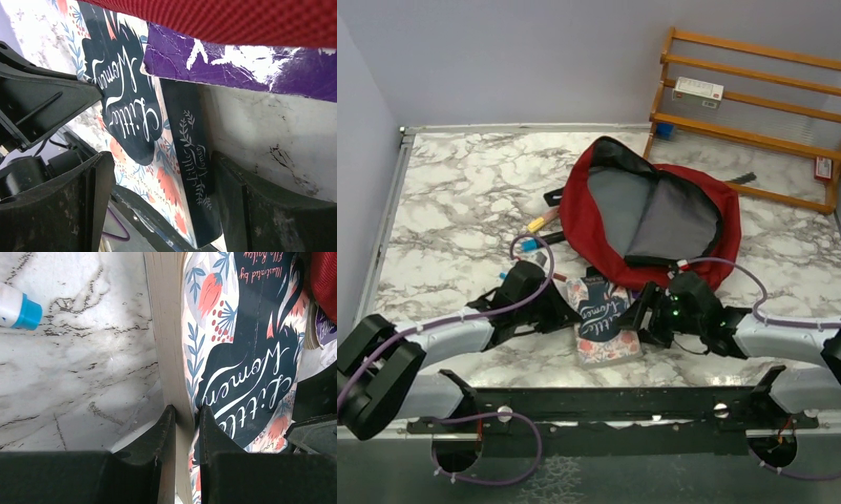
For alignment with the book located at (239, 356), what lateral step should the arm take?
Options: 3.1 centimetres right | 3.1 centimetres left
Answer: 3.1 centimetres right
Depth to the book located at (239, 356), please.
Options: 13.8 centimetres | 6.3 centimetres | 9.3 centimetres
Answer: 13.8 centimetres
